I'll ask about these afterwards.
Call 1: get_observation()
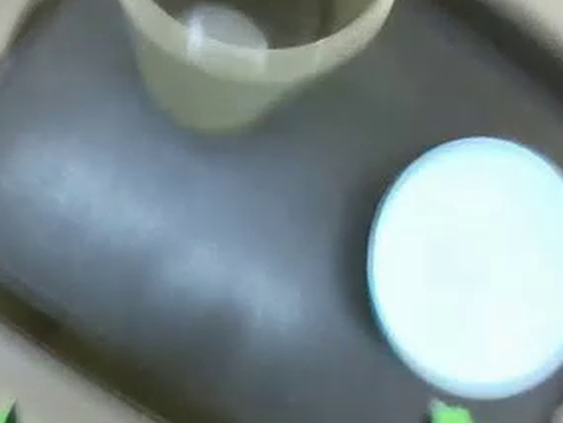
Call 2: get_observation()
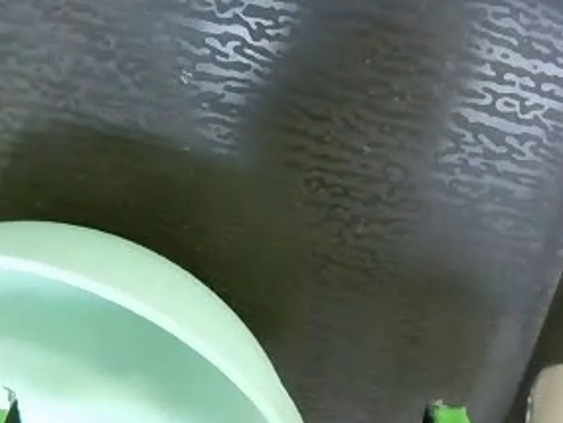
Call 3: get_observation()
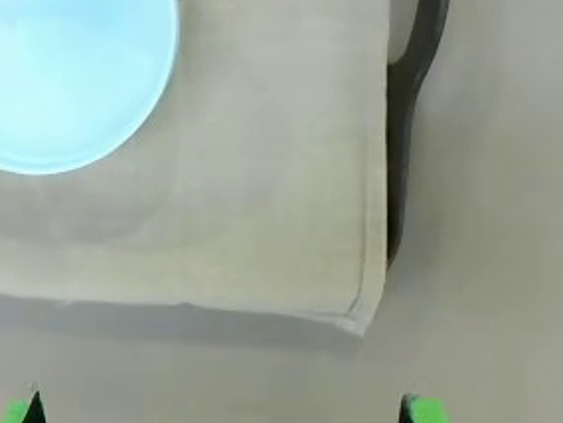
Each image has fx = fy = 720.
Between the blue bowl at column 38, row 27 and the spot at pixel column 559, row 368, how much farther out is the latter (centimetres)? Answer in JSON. {"result_cm": 9.0}
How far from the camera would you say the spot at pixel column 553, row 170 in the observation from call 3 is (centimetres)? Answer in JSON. {"result_cm": 31.7}
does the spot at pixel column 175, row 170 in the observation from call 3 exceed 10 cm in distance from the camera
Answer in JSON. {"result": true}
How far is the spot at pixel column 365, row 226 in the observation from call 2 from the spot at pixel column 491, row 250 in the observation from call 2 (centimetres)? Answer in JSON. {"result_cm": 2.9}
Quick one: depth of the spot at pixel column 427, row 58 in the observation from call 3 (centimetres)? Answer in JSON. {"result_cm": 27.5}
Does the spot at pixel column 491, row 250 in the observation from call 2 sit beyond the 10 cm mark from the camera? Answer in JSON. {"result": true}
